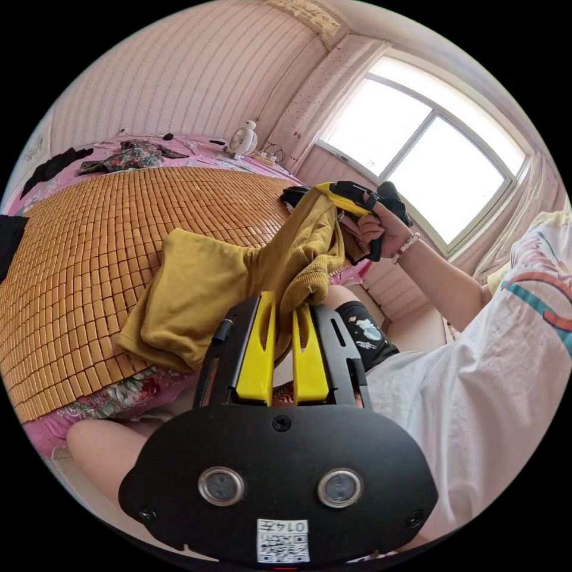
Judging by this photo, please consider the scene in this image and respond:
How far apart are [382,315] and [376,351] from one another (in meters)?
1.445

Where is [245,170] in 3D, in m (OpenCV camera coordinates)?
(-0.246, -0.690, 0.788)

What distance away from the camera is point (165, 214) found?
1.131 feet

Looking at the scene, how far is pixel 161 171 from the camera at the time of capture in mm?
436

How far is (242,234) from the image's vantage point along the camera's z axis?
435mm

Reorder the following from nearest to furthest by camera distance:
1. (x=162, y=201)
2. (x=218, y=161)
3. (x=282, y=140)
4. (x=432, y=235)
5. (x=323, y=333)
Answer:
(x=323, y=333) < (x=162, y=201) < (x=218, y=161) < (x=432, y=235) < (x=282, y=140)

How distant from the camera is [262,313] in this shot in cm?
10.0

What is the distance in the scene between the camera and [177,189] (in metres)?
0.425

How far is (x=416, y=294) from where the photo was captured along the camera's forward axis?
1.230 metres

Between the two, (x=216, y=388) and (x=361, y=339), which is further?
(x=361, y=339)

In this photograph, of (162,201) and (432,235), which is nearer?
(162,201)

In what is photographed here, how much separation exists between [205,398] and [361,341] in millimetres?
291

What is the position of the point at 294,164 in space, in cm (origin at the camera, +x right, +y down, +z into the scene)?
(5.1, -127.0, 138.8)

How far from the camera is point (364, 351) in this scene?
0.268m

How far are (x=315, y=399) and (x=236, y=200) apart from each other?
0.630 m

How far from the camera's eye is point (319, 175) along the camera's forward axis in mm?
1421

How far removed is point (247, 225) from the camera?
18.56 inches

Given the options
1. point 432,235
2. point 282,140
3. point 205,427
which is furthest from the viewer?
point 282,140

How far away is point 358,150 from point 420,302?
1.557 m

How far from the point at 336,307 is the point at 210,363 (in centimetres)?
35.0

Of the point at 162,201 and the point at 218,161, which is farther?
the point at 218,161

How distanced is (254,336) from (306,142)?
1.863 meters

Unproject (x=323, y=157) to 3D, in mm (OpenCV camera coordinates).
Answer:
(339, -1325, 1316)
